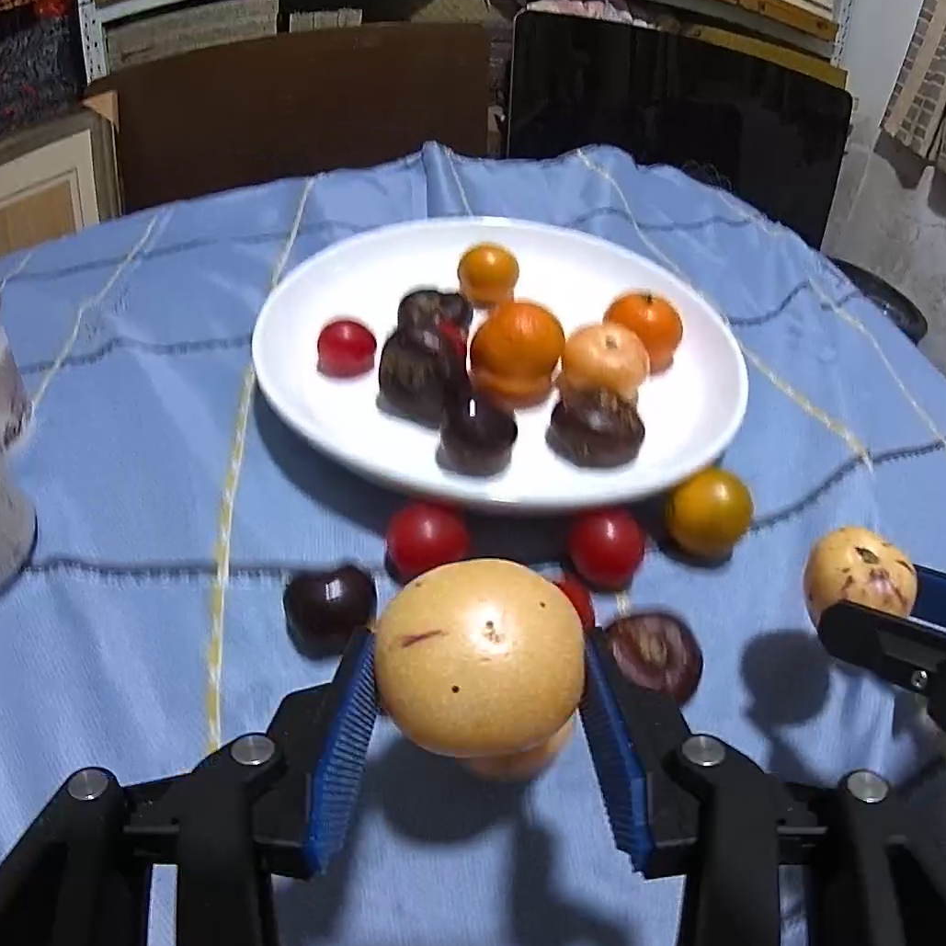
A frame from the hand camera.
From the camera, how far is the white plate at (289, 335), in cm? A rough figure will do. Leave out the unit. 28
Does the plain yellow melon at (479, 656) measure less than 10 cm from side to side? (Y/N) Y.
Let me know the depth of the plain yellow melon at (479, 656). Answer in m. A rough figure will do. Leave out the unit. 0.10
